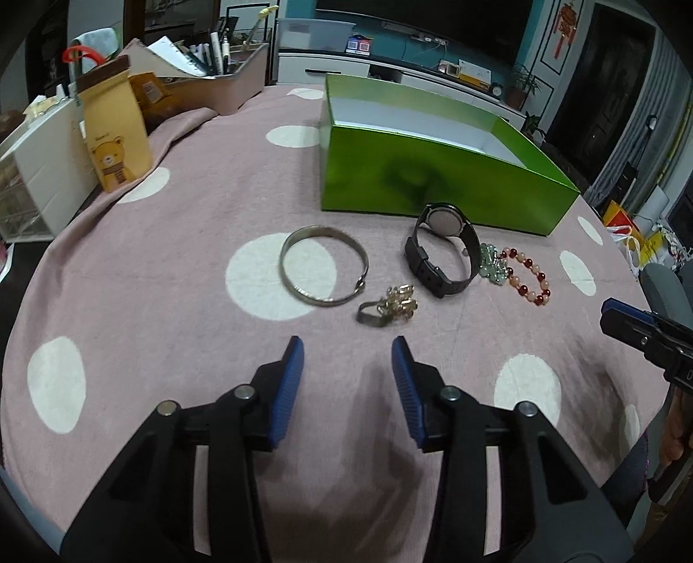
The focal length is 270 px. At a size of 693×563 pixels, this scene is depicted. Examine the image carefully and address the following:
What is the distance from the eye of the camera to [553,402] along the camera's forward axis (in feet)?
0.440

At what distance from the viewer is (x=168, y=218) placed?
180 millimetres

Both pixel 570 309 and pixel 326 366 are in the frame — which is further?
pixel 570 309

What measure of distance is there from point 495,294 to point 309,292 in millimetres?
142

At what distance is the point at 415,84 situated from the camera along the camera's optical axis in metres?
1.468

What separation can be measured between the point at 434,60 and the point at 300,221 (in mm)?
2263

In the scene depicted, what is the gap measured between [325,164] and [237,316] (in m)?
0.120

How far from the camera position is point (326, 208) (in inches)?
8.17

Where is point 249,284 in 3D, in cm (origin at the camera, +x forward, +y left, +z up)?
(15.9, 6.1, -0.6)

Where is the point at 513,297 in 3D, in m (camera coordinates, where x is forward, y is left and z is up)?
(0.188, -0.138, -0.019)

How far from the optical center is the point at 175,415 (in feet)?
0.202

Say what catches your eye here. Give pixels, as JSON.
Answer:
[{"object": "gold ring", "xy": [387, 309]}, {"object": "yellow bear pouch", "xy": [115, 129]}]

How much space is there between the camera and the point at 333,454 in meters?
0.108

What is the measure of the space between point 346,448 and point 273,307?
0.292 ft

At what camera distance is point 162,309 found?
13.6 centimetres

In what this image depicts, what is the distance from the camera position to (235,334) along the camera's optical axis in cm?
13.7

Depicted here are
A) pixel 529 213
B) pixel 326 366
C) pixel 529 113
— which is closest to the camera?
pixel 326 366

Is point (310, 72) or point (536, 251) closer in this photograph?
point (536, 251)
